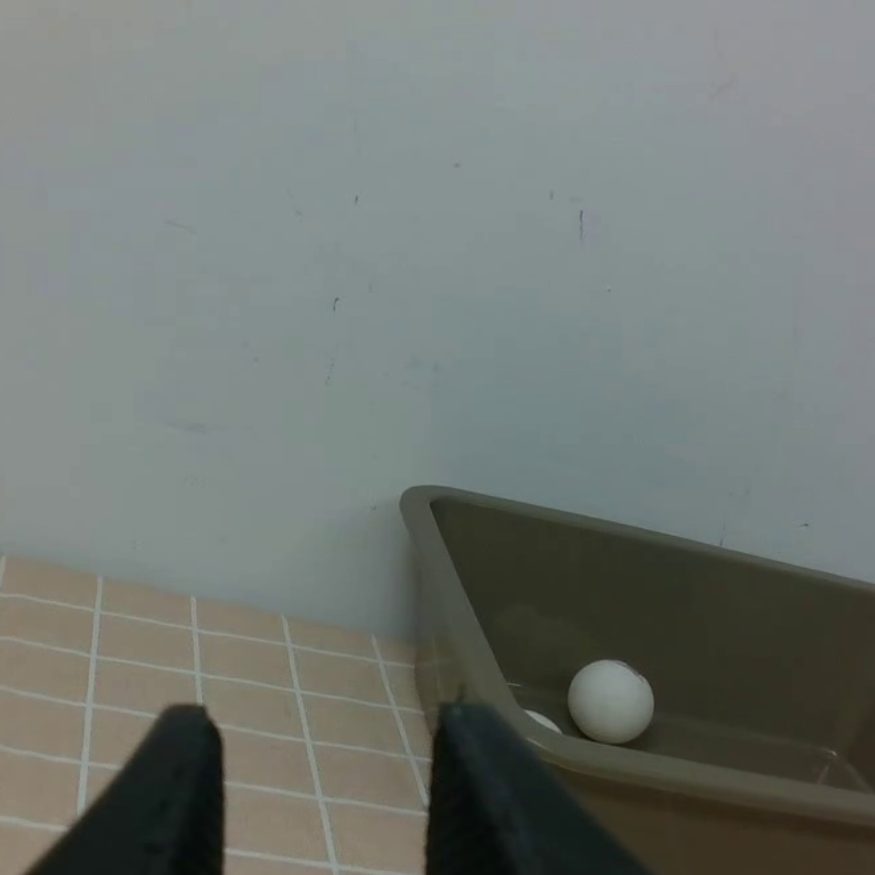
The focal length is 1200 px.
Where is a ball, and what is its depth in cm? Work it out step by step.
Pixel: (607, 686)
Opposite edges: (579, 671), (640, 732)
Size in the image = sqrt((640 - 579)^2 + (732 - 671)^2) = 86 px
Physical size: about 4.0 cm
Depth = focal length * physical size / size in the image = 1200 * 4.0 / 86 = 55.8 cm
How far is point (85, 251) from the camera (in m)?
0.551
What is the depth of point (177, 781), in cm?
9.7
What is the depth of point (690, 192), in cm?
56.3
